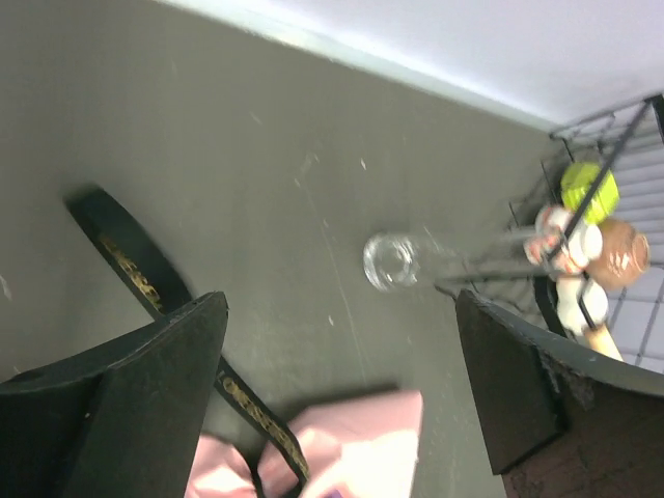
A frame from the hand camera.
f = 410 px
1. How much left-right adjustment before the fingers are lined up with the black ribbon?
I'd say 19.2 centimeters to the left.
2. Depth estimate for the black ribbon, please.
It's about 33.8 centimeters away.
